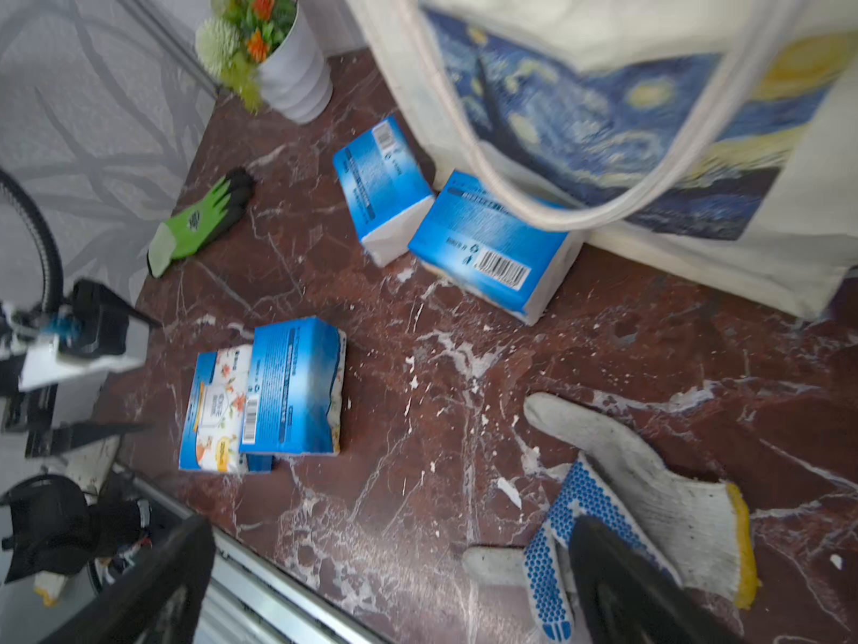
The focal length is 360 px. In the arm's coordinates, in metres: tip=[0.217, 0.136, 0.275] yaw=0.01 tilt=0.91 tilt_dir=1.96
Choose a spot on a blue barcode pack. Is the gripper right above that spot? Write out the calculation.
Blue barcode pack: at (387, 193)
Where the gripper would land: (522, 488)
Offset right in the picture ~ -0.095 m
Offset up in the picture ~ 0.275 m
Picture right, in the arm's axes = (cos(yaw), sin(yaw)) = (cos(0.01), sin(0.01)) = (1.000, 0.010)
Picture up, in the arm's axes = (-sin(yaw), cos(yaw)) = (-0.010, 1.000)
Move = offset right * picture right + offset up * picture up = -0.095 * (1.000, 0.010) + 0.275 * (-0.010, 1.000) = (-0.098, 0.274) m
New position = tip + move = (0.217, 0.136) + (-0.098, 0.274) = (0.119, 0.410) m
Length of the move = sqrt((-0.098)**2 + 0.274**2) = 0.291 m
Lined up (within 0.02 m)? 0.291 >= 0.02, so no
